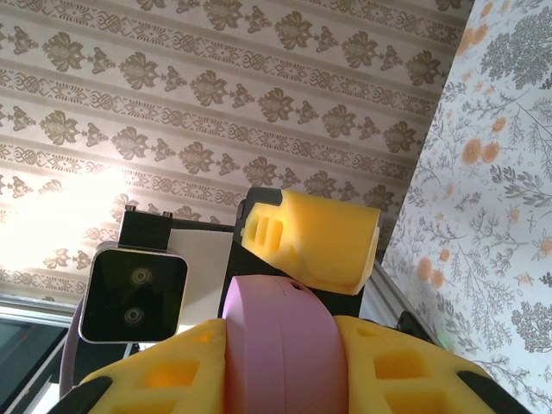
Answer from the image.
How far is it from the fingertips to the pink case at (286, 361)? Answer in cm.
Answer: 2.5 centimeters
